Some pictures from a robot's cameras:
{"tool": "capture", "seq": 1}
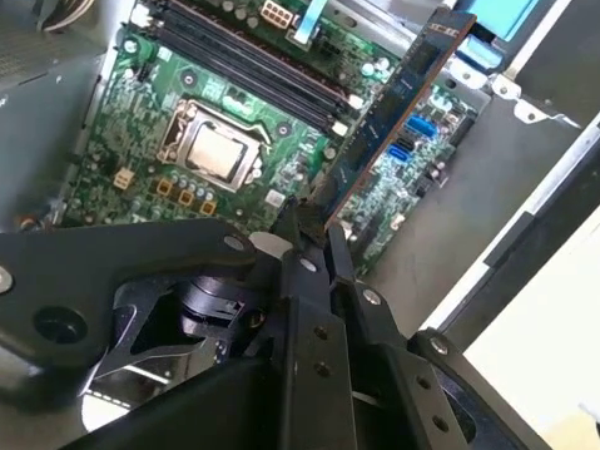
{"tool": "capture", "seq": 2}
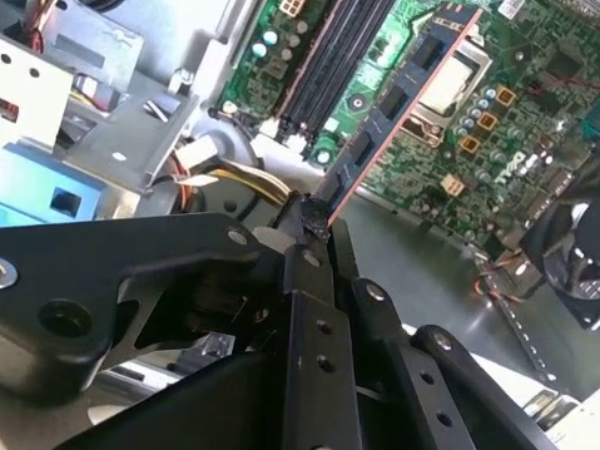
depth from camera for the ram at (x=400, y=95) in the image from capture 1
14.8 cm

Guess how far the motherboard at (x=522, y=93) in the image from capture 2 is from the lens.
33.6 cm

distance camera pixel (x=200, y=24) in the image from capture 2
32.7 cm

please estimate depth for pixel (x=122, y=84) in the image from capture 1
35.7 cm

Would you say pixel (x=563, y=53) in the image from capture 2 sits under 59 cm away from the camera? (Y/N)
Y

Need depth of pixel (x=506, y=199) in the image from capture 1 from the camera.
28.7 cm

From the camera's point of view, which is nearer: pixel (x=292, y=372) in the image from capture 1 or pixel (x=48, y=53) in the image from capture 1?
pixel (x=292, y=372) in the image from capture 1

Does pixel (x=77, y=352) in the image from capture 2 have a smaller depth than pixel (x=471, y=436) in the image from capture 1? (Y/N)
Y

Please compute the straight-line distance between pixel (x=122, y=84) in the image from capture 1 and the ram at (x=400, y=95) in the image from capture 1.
26.8 cm

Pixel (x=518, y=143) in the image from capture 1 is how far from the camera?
30.4 cm

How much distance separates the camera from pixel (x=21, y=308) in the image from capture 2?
6.6 cm

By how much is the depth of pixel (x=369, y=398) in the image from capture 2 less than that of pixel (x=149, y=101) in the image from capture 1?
27.3 cm

